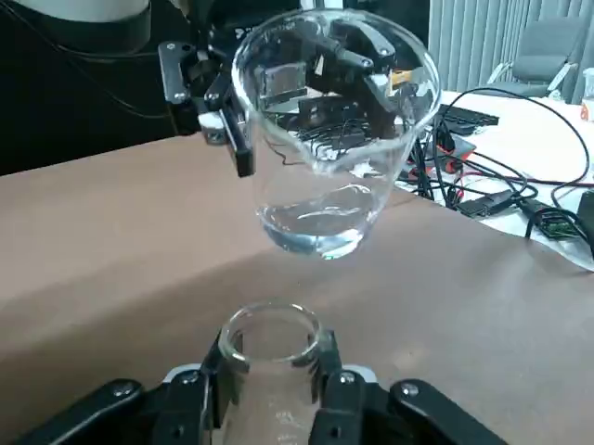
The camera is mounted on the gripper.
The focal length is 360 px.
[request] How far back from the lens is the conical flask located at (272, 390)? Roughly is fine.
[reply] around 125 mm
[request] The surface at (388, 238) and the surface at (220, 230): how much farther off is the second one? Roughly is fine.
[reply] around 76 mm
[request] Depth of the surface at (413, 337) from the viewer? Roughly is fine.
[reply] around 324 mm
[request] which one closer to camera, the surface at (229, 201) or the surface at (23, 323)?
[reply] the surface at (23, 323)
[request] Distance, the conical flask located at (272, 390) to the surface at (388, 238)? Roughly is fine.
[reply] around 376 mm
[request] what depth is the surface at (466, 255) at
Roughly is fine.
[reply] around 424 mm
[request] How far away from the viewer does the surface at (117, 329) sit? Roughly is fine.
[reply] around 378 mm
[request] need distance the surface at (220, 230) to the surface at (23, 323)
Roughly is fine.
[reply] around 264 mm
